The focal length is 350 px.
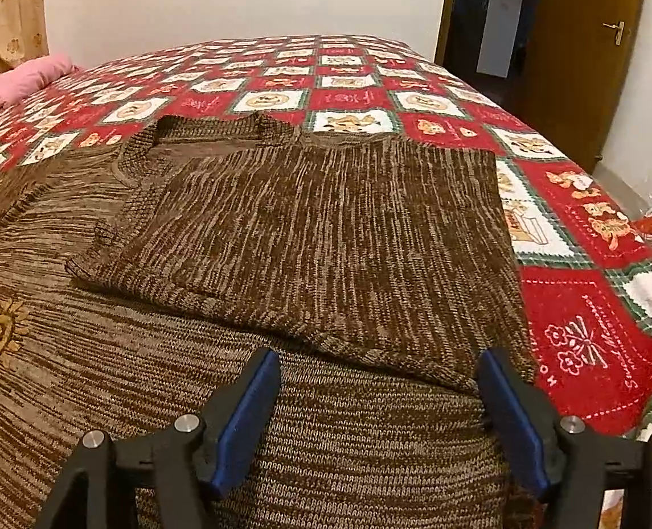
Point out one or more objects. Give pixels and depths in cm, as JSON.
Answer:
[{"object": "brown knitted sweater", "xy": [89, 353], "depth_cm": 11.8}, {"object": "open brown door", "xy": [590, 17], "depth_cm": 119.4}]

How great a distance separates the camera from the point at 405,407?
10.9cm

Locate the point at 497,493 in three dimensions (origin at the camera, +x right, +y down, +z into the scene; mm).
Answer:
(50, 72, 81)

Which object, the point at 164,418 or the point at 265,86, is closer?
the point at 164,418

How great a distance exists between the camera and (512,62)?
299.8 cm

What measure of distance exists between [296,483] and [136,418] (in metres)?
0.059

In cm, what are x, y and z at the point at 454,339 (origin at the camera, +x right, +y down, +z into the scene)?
(4.8, 2.9, 12.4)

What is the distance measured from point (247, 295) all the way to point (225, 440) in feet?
0.248

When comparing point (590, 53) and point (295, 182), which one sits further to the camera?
point (590, 53)

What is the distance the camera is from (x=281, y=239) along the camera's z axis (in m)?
0.165

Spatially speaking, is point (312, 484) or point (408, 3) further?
point (408, 3)

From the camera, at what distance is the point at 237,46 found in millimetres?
829

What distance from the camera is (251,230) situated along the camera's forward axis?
170 millimetres

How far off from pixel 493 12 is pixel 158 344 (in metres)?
4.089

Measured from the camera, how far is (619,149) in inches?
52.69

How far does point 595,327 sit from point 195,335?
6.96 inches

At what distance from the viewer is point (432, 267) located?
0.150m

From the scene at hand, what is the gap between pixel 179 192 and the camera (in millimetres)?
203
